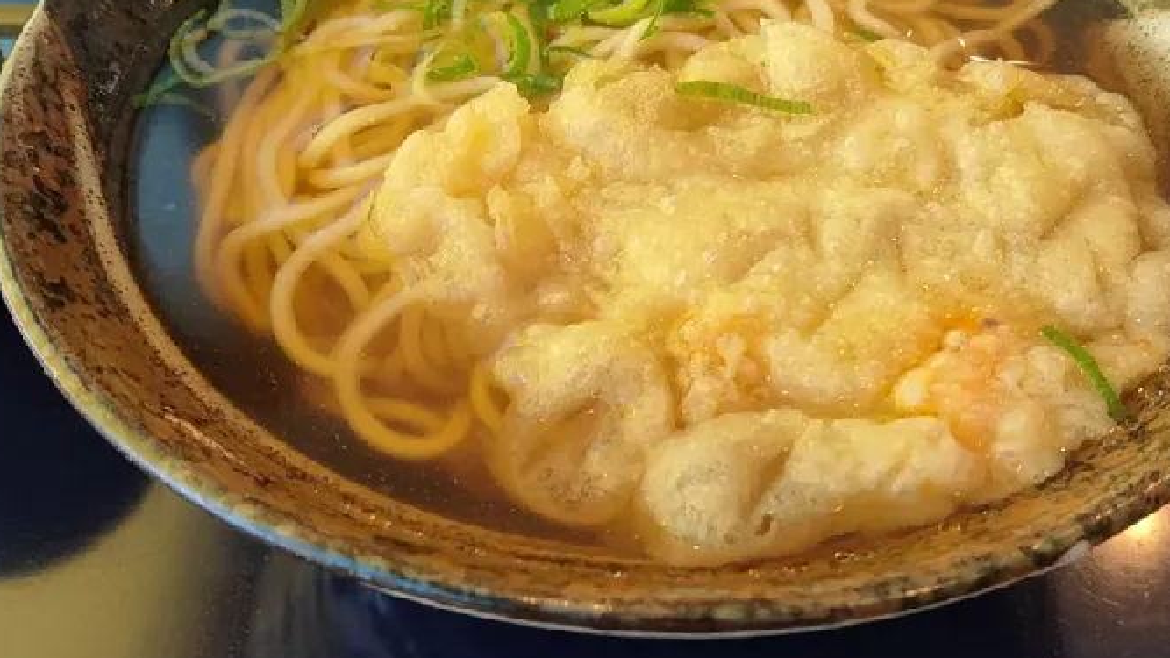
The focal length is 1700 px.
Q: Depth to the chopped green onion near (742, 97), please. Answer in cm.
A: It's 24.5 centimeters away.
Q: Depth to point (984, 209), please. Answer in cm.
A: It's 23.2 centimeters away.
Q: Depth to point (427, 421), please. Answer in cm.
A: It's 22.6 centimeters away.
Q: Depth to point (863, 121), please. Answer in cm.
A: It's 24.4 centimeters away.
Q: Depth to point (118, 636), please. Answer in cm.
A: It's 22.6 centimeters away.
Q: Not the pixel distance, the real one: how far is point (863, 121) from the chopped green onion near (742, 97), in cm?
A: Roughly 1.8 centimeters in a straight line.
